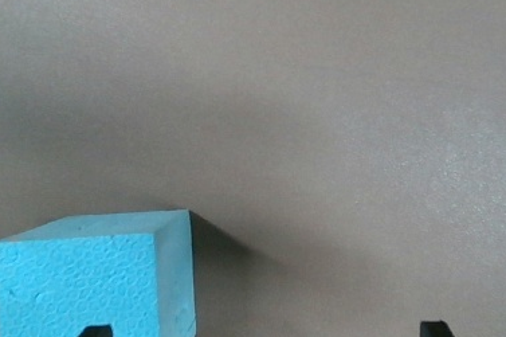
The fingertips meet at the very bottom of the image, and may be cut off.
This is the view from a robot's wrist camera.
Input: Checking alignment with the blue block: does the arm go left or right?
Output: left
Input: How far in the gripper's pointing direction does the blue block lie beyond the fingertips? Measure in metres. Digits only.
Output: 0.022
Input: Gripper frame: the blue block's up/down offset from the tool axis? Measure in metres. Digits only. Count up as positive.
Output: +0.010
